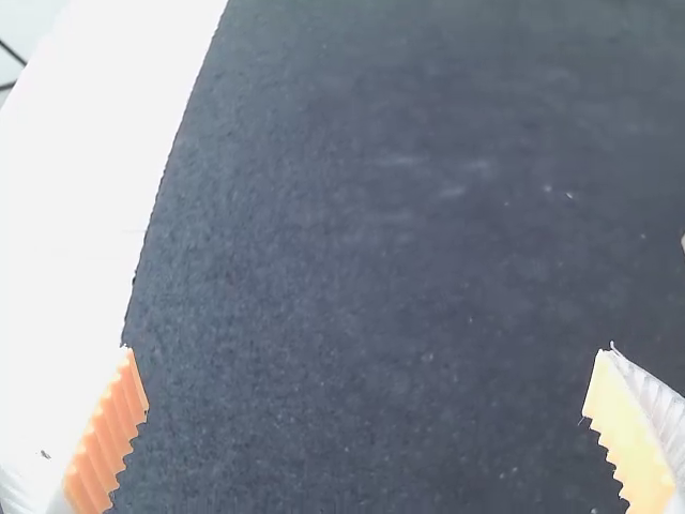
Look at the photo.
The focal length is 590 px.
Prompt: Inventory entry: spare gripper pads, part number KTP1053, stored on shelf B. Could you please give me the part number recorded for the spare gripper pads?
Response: KTP1053

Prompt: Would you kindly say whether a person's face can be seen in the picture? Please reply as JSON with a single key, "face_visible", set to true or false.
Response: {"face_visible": false}

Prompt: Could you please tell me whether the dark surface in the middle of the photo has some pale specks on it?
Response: Yes, there are some pale specks on the dark surface.

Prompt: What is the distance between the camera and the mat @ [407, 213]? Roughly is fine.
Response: 40cm

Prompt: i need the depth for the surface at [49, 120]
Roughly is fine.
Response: 50cm

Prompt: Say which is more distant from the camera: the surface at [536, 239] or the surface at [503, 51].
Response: the surface at [503, 51]

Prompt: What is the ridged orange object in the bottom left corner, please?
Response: A gripper finger

